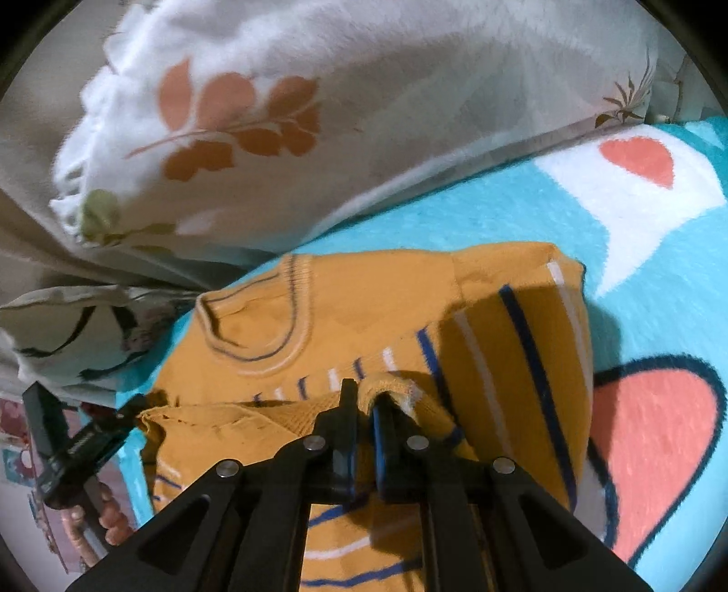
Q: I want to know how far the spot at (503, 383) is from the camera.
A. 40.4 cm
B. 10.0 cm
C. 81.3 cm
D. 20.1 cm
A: B
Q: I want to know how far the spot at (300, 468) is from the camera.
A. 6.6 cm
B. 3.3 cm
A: A
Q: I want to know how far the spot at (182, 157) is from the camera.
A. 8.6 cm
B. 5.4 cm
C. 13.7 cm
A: A
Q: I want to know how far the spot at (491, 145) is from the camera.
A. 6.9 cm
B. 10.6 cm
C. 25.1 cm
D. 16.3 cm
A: B
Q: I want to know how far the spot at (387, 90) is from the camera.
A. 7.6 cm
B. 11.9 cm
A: A
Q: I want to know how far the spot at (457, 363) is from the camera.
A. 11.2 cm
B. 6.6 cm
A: A
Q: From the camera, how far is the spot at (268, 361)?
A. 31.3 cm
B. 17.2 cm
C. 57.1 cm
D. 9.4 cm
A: B
